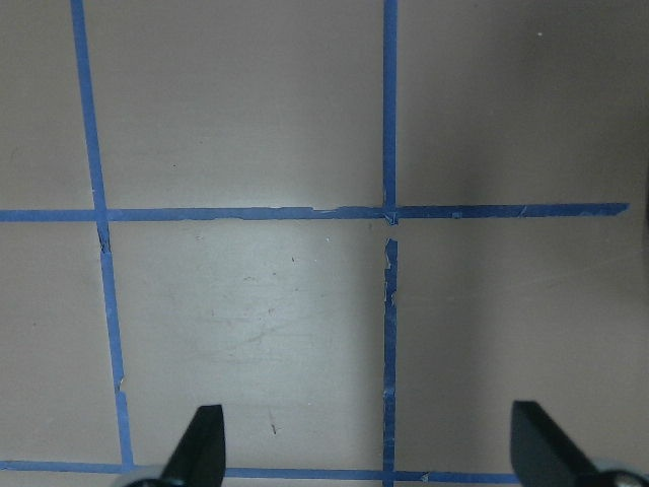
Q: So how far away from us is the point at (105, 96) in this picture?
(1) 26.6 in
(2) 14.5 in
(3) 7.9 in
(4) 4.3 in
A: 2
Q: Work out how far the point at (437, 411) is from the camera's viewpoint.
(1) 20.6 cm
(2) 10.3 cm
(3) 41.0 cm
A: 3
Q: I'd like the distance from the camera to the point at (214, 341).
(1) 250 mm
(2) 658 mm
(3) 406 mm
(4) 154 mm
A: 3
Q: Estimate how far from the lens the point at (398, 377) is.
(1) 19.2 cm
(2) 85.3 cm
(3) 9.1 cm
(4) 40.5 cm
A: 4
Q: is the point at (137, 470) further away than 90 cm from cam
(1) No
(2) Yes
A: 1
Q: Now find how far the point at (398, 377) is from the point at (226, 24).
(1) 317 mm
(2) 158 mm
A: 1
